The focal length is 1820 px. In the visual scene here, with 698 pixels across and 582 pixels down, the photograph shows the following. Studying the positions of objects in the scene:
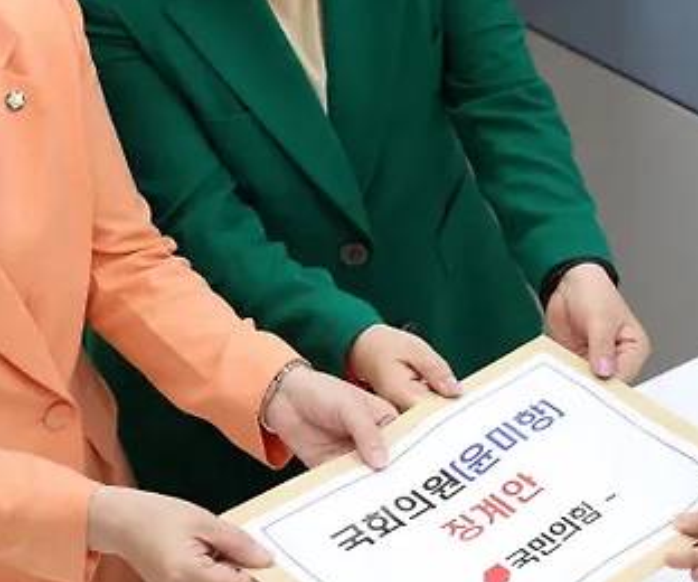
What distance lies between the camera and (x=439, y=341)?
6.69 ft

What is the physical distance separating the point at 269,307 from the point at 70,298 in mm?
210

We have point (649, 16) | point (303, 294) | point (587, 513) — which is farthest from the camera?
point (649, 16)

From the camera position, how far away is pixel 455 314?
6.76 ft

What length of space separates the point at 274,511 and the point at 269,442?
18cm

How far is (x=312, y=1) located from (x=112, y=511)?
0.62 metres

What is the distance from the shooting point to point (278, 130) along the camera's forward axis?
1809 millimetres

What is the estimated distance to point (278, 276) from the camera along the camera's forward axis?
1.78 m

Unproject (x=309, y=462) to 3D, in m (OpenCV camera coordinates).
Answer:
(-0.04, 0.16, 1.66)

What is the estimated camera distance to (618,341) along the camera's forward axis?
5.68ft

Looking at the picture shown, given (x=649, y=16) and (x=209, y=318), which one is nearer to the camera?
(x=209, y=318)

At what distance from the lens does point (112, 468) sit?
1.78 meters

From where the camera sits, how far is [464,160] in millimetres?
2022

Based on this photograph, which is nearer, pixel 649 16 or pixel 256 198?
pixel 256 198

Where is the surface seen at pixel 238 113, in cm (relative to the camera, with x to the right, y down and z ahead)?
(-11, -18, 181)

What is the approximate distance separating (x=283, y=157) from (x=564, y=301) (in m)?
0.32

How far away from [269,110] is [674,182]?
1.29m

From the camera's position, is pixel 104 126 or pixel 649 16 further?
pixel 649 16

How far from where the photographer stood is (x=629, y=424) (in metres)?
1.60

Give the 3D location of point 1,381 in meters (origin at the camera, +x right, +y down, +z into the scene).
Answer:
(-0.30, 0.08, 1.59)

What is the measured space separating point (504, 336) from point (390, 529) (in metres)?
0.64

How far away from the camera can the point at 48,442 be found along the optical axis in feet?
5.41

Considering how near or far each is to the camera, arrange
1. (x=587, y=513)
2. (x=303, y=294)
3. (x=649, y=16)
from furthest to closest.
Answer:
1. (x=649, y=16)
2. (x=303, y=294)
3. (x=587, y=513)
